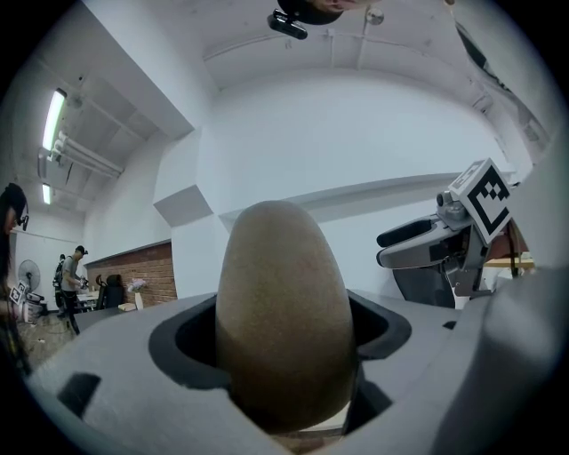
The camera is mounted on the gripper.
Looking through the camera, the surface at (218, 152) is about 34 inches away.
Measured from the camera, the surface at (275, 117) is 35 inches away.
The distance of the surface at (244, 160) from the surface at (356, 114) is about 37 inches.
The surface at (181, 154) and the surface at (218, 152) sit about 11 inches from each other.
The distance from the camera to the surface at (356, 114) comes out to 31 inches.
